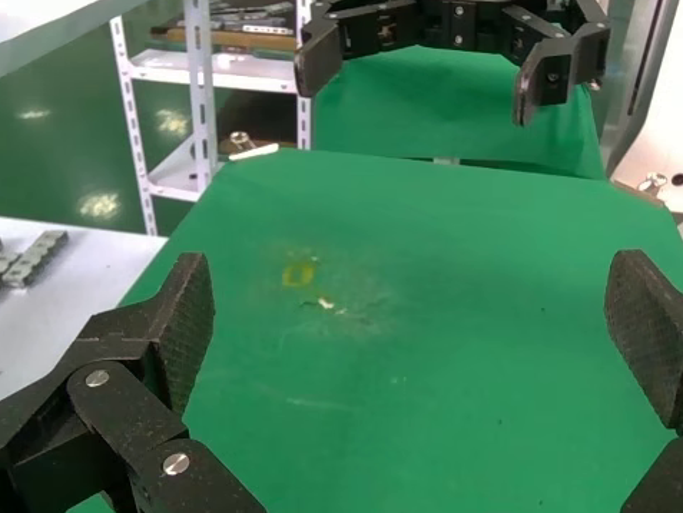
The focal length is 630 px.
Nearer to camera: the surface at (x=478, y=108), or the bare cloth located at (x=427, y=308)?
the bare cloth located at (x=427, y=308)
